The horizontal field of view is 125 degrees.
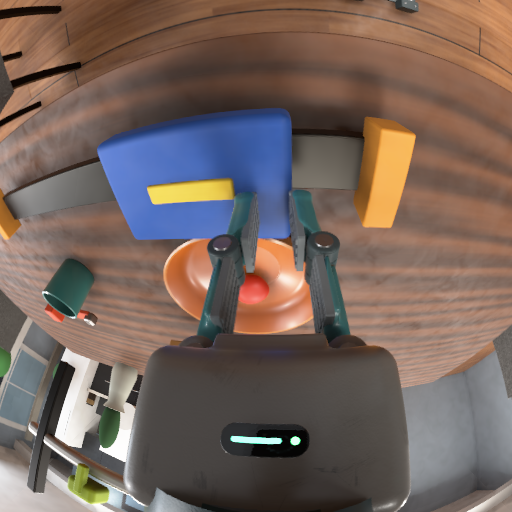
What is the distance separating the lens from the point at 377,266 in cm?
26.9

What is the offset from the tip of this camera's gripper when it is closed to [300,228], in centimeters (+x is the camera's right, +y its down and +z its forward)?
(1.1, 0.7, -2.6)

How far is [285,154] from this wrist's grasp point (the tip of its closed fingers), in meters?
0.039

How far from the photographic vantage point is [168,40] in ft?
1.898

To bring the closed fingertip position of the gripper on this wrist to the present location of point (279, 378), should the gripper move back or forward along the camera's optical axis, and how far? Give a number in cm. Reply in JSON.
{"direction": "back", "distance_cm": 8.5}

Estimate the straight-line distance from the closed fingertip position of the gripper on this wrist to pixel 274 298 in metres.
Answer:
0.191

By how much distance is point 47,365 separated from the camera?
10.285 ft

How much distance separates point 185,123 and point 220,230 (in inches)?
3.03

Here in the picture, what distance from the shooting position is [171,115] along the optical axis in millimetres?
165

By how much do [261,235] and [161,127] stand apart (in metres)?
0.098

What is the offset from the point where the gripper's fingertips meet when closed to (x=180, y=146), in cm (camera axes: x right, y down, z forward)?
(-5.4, -4.3, -1.4)

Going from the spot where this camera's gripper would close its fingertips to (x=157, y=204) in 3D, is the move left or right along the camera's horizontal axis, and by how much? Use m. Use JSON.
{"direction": "left", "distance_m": 0.079}

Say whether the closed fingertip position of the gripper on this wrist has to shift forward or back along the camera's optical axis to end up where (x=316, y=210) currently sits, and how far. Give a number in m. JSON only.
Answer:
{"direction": "forward", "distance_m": 0.088}

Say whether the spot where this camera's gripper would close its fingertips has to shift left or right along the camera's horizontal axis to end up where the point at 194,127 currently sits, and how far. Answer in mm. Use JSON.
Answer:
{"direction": "left", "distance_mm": 44}

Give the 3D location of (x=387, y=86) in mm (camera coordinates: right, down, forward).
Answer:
(102, -132, 128)

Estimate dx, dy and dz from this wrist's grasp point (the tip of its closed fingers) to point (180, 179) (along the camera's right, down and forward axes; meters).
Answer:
(-0.058, -0.028, 0.002)

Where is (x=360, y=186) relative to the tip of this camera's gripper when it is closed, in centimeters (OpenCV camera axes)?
(6.9, -3.2, 2.6)

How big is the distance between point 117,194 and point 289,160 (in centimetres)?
12.2

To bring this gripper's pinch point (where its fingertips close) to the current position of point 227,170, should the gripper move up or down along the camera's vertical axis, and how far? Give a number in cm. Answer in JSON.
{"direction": "up", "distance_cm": 3.0}

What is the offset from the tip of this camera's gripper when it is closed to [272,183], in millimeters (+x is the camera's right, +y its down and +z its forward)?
(-1, -23, -1)
